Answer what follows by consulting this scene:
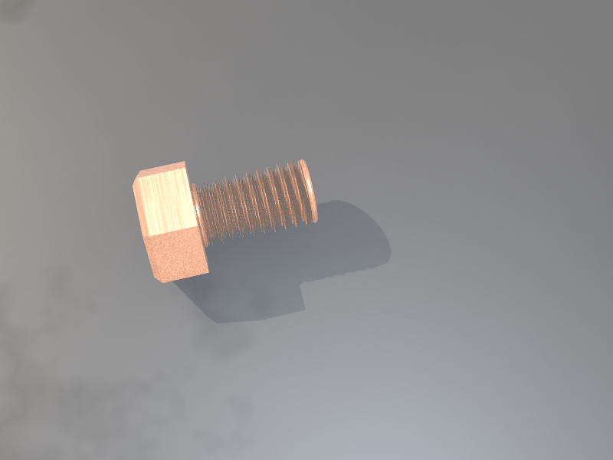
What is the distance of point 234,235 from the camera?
0.332 metres

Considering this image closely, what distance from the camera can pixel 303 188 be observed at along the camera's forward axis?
0.327 metres

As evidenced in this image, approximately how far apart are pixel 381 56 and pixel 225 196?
0.077 m

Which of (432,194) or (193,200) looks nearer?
(193,200)

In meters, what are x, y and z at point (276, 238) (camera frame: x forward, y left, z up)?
(0.344, 0.009, -0.003)

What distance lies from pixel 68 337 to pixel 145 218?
48mm

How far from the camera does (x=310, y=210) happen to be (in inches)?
12.94

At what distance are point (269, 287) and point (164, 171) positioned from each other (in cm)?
4.9

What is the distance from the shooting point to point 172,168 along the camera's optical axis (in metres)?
0.324

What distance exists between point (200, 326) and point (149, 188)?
0.152ft

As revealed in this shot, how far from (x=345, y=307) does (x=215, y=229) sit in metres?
0.046

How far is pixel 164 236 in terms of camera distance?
0.312m

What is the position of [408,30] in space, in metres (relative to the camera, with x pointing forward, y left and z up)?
(0.368, -0.033, 0.066)

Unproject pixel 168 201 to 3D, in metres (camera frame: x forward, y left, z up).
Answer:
(0.315, 0.039, 0.008)

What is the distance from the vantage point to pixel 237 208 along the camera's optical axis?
323 mm

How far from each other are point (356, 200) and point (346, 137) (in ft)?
0.071

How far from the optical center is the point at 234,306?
0.337m

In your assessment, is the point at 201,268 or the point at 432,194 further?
the point at 432,194

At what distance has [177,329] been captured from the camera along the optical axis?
335 mm

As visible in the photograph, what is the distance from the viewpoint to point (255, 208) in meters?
0.326
